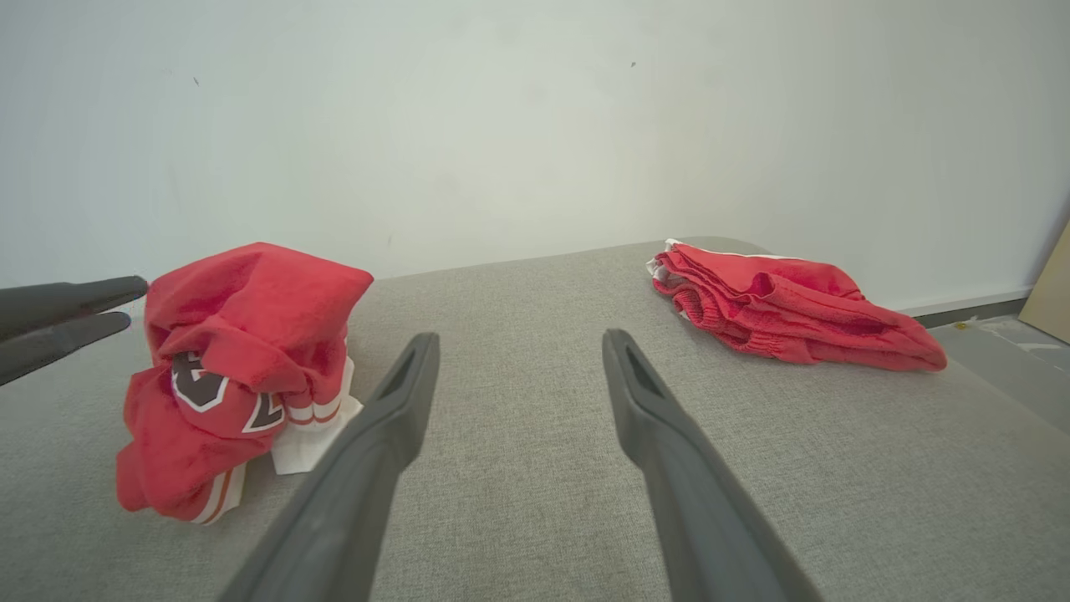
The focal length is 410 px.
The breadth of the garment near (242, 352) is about 11.0 centimeters.
